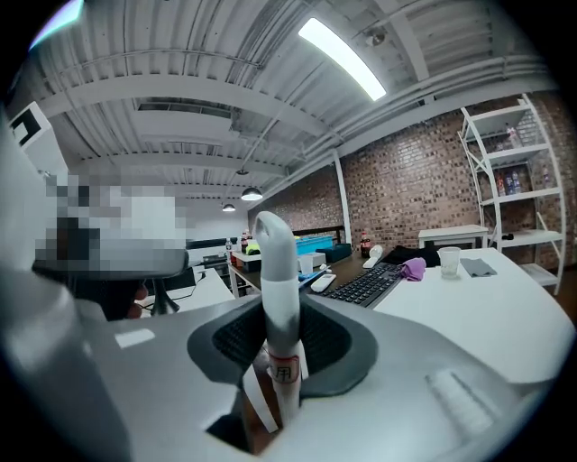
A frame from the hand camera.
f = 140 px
(1) If you measured straight from the grey-white handle @ <277, 271> to the spot at <325, 198> with a ruler, what would you get? I need it in metres. Reply in plain English.
Solution: About 3.1 m, straight-line.
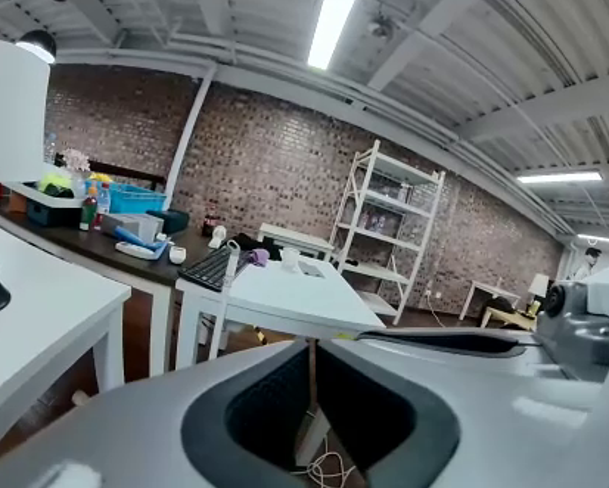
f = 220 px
(2) If you measured straight from the spot at <410, 37> to the broom @ <226, 292> with a ruler, what would you get? I need it in metres. Reply in plain English.
Solution: About 2.2 m, straight-line.
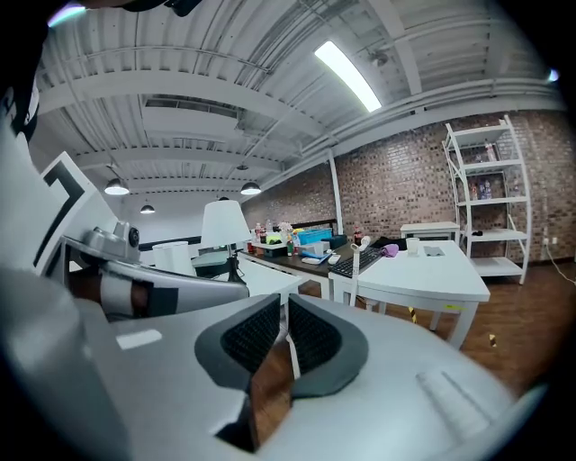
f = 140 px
(3) If you measured straight from the spot at <184, 150> to the broom @ <355, 278> with a ruler, what would you get? I need it in metres. Reply in plain English.
Solution: About 3.7 m, straight-line.
